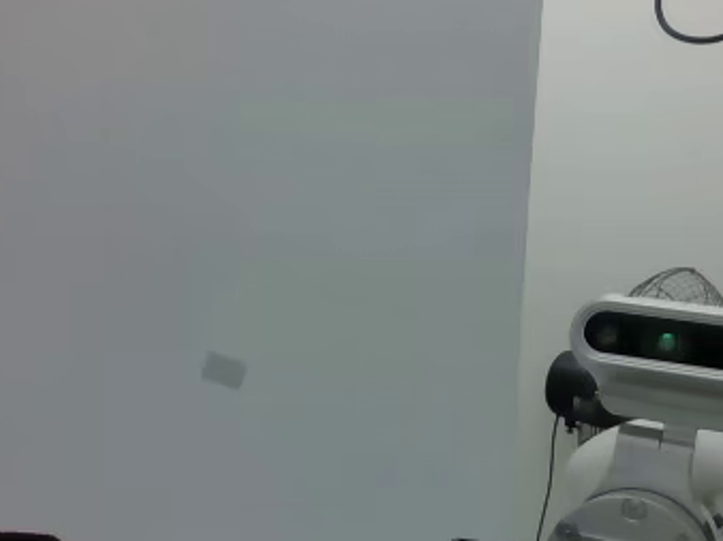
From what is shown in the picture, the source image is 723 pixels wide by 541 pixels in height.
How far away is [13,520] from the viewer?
0.90 m

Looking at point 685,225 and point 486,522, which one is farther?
point 685,225

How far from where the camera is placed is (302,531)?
873 mm

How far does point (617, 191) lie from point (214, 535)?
1.39 meters

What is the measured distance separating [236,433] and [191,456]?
0.118 feet

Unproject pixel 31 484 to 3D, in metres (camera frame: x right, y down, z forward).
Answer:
(-0.233, 0.151, 0.900)

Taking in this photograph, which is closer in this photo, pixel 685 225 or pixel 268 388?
pixel 268 388

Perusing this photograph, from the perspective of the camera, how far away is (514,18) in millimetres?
868

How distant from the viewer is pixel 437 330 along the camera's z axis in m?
0.87

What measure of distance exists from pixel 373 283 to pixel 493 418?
0.12 m

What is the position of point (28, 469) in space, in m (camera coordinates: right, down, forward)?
(-0.235, 0.141, 0.900)

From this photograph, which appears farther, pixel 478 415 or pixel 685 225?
pixel 685 225

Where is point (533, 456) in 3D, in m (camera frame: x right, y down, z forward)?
(0.275, 0.300, 2.128)

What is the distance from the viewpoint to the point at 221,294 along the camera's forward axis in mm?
889

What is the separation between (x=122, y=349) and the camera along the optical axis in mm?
896

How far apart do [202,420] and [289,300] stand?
0.10 meters

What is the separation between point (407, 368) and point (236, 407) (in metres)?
0.12

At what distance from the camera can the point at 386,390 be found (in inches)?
34.30

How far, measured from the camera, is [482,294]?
86.4 centimetres

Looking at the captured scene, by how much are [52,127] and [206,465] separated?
26.1 centimetres

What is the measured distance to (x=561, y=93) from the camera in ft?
7.13
